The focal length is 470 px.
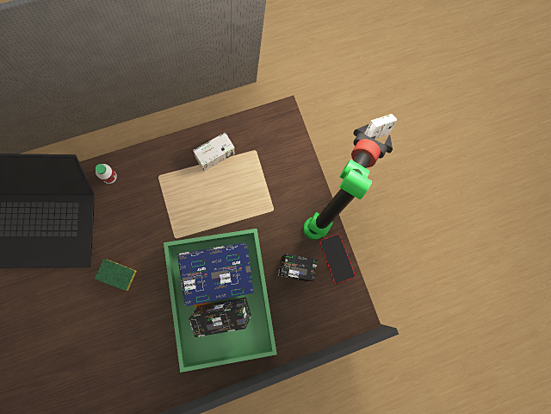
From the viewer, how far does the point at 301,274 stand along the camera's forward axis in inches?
57.31

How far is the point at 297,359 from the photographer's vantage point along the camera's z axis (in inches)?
61.18

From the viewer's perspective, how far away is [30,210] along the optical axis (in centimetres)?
154.3

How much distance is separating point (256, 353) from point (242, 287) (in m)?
0.220

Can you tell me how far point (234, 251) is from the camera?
1448mm

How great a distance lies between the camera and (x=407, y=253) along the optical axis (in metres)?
2.280

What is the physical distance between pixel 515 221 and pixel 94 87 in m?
2.037

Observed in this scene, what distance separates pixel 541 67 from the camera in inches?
98.82

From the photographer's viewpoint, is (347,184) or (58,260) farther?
(58,260)

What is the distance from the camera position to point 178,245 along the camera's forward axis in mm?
1543

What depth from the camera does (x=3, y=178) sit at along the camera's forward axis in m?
1.459

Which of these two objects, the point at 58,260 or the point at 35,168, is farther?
the point at 58,260

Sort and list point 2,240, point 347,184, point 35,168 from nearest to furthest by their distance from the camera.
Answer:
point 347,184 < point 35,168 < point 2,240

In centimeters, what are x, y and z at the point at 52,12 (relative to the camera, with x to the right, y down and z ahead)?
(-63.7, -55.4, 135.2)

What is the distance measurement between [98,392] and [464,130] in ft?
6.637

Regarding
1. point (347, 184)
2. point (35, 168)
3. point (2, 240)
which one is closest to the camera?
point (347, 184)

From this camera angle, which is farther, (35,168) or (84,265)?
(84,265)

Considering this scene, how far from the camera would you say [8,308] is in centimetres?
149.9

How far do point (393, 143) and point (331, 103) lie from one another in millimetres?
373

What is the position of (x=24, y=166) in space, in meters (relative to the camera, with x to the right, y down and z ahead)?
(-0.748, -0.119, 1.413)

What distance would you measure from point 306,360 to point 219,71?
1286 mm

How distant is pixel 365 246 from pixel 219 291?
1.023 metres

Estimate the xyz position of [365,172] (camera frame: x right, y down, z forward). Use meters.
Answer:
(0.246, -0.095, 1.298)
